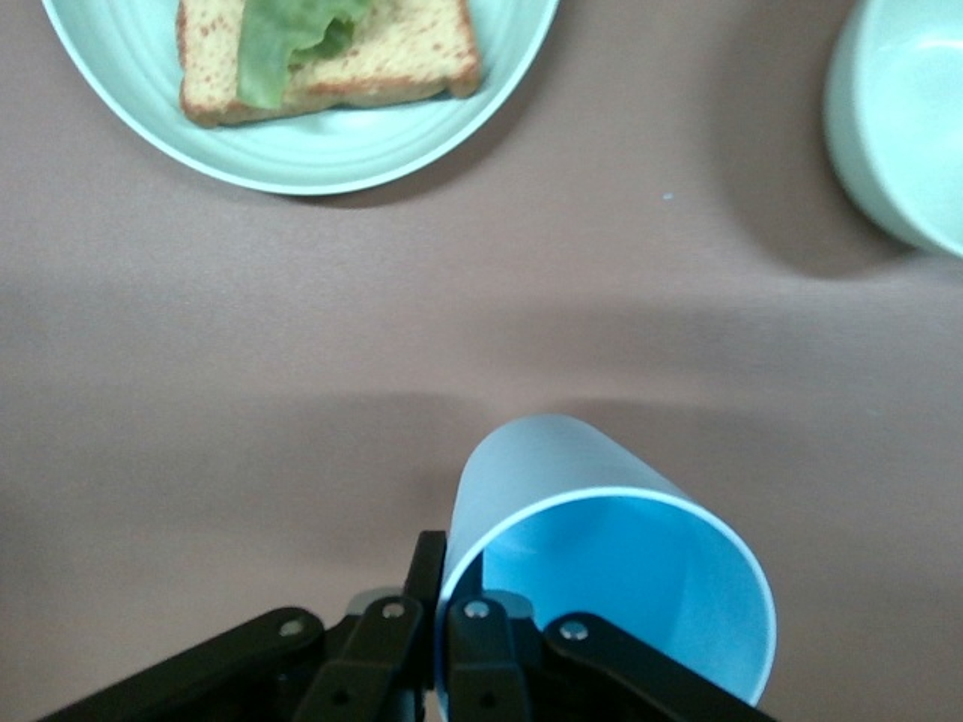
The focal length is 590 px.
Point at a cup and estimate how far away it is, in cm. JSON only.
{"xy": [577, 527], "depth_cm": 20.7}
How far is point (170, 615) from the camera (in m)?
0.276
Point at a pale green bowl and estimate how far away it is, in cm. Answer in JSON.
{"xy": [894, 86], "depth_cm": 23.4}
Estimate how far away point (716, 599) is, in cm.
14.6
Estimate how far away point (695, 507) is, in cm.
11.9
